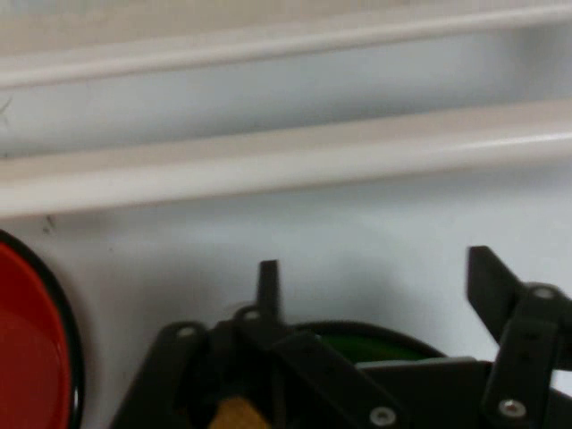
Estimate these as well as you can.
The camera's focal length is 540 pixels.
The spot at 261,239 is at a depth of 289 millimetres.
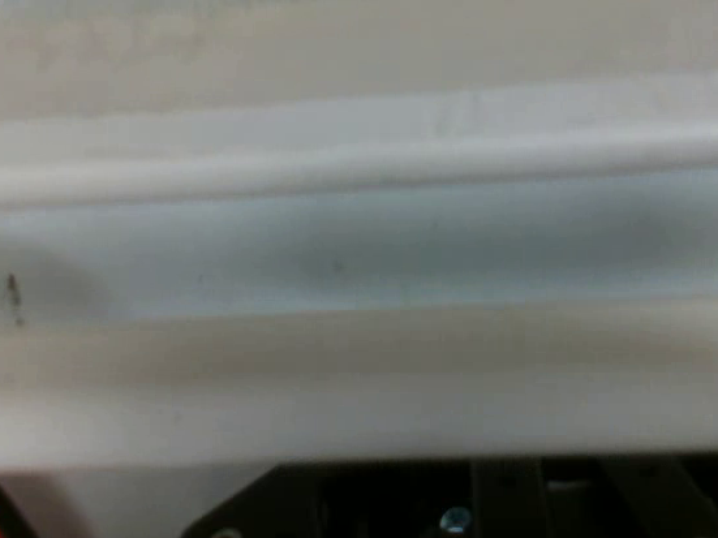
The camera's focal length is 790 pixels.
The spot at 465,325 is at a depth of 108 millimetres.
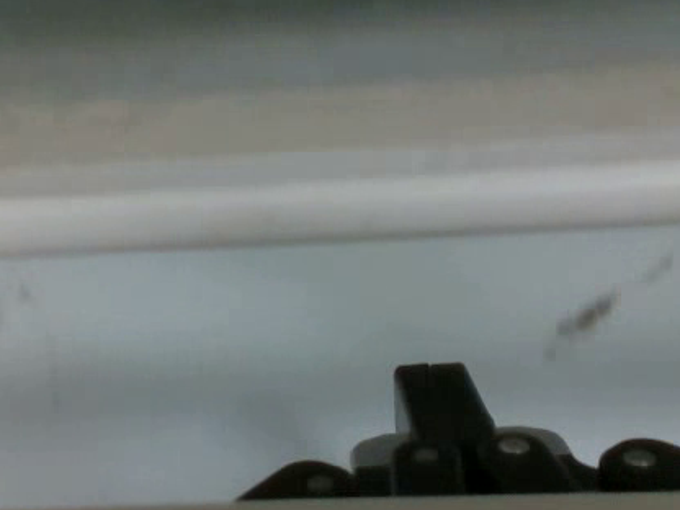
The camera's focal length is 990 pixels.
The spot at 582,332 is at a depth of 289 millimetres.
